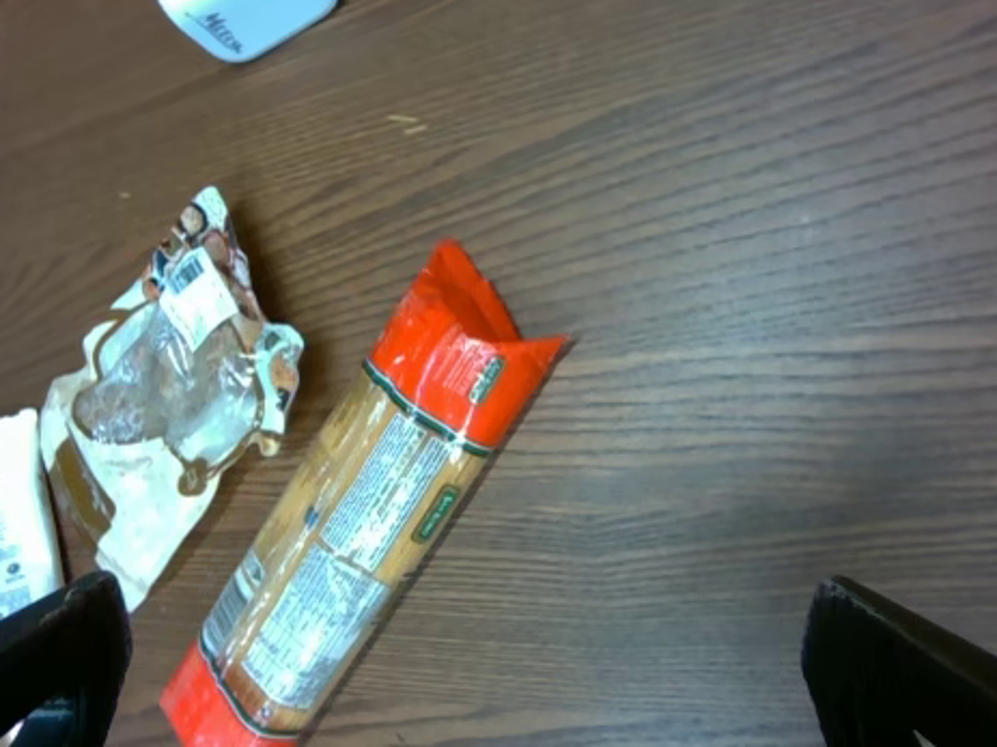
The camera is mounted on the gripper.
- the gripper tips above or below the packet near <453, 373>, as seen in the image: Below.
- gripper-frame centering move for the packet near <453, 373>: Left by 6 millimeters, then down by 68 millimeters.
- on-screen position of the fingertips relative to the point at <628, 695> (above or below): Above.
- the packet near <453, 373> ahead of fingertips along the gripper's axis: 214 millimeters.
